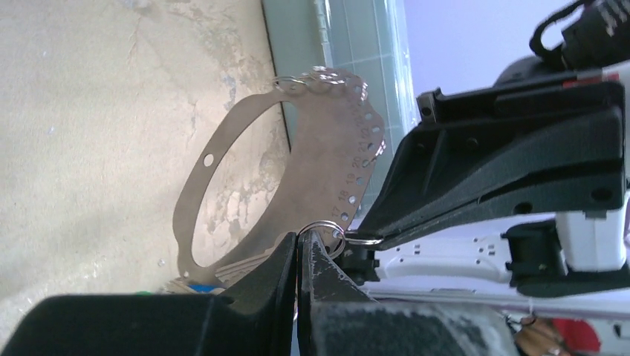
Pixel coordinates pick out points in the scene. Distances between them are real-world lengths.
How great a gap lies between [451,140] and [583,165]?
0.062 meters

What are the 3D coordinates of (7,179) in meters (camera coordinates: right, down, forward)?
(-0.213, -0.001, 0.216)

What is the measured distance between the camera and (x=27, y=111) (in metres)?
0.228

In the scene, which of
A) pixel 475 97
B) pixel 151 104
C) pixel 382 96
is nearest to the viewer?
pixel 475 97

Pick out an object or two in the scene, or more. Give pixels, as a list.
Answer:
- small split ring (325, 224)
- keyring (328, 148)
- adjoining small ring (364, 242)
- keys (241, 271)

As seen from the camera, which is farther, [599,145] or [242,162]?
[242,162]

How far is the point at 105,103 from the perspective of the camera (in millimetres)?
282

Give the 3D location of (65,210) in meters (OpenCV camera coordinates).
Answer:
(-0.198, 0.023, 0.246)

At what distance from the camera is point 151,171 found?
31.9 cm

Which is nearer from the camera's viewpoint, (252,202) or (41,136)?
(41,136)

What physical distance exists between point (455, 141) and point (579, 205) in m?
0.066

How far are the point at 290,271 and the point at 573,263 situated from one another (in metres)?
0.437

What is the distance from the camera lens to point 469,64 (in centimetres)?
68.0

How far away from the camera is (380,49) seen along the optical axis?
49.2 centimetres

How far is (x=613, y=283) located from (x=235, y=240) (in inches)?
18.35

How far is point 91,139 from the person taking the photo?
10.54 inches

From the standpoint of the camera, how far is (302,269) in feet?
0.316

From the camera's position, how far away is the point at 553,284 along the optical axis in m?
0.401
